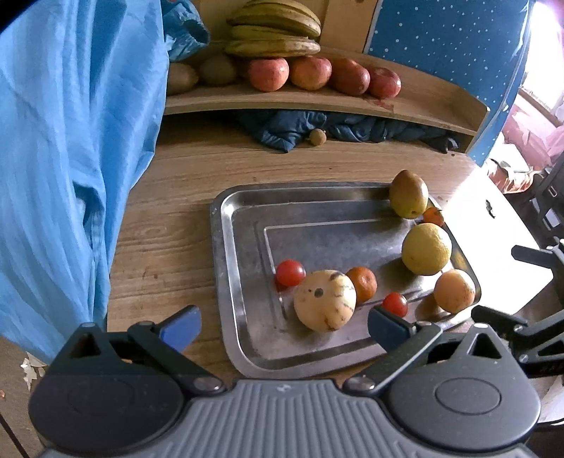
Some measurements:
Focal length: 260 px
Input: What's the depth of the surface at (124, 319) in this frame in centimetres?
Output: 18.9cm.
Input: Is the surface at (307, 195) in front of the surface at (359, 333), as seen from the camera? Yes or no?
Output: No.
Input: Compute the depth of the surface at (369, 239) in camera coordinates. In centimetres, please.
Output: 28.5cm.
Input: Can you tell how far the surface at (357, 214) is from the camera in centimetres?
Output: 30.3cm.
